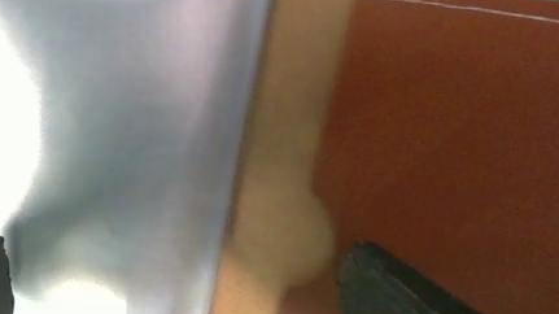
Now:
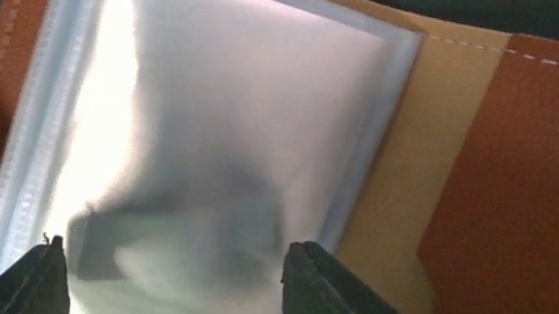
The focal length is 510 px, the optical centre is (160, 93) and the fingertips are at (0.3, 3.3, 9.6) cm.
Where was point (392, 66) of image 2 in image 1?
[252, 16]
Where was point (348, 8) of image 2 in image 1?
out of view
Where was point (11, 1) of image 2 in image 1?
out of view
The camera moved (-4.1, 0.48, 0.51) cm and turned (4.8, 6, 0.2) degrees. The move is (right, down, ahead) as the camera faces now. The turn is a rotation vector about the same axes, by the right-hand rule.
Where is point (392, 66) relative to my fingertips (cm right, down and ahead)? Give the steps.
Match in image 1: (252, 16)
Lens distortion: small
Corrected for the turn = (252, 16) rotated by (-4.8, -6, -0.2) degrees = (197, 60)
Parallax in x = 197 - 392 = -195 px
Pixels from centre = 197 - 160 = 37 px
Depth = (focal length * move right - pixels from centre * move ahead) / parallax = (510 * (-4.1) - 37 * 0.51) / (-195) = (-2091 - 18.87) / (-195) = -2109.87 / (-195) = 10.8 cm
Right of the camera = (x - centre x) * depth / focal length = (392 - 160) * 10.8 / 510 = 4.9 cm
Down from the camera = (y - centre y) * depth / focal length = (66 - 93) * 10.8 / 510 = -0.6 cm
Offset = (right, down, depth) - fingertips = (4.9, -0.6, 10.8) - (0.3, 3.3, 9.6) = (4.6, -3.9, 1.2) cm
If I closed now, would that point be between the fingertips? no
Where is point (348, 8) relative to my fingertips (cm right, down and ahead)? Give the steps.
Match in image 1: out of view, so can't triangulate
Estimated depth ≈ 10.3 cm
Right of the camera = (x - centre x) * depth / focal length = (348 - 160) * 10.3 / 510 = 3.8 cm
Down from the camera = (y - centre y) * depth / focal length = (8 - 93) * 10.3 / 510 = -1.7 cm
Offset = (right, down, depth) - fingertips = (3.8, -1.7, 10.3) - (0.3, 3.3, 9.6) = (3.5, -5.0, 0.7) cm
If I closed now, would that point be between the fingertips? no
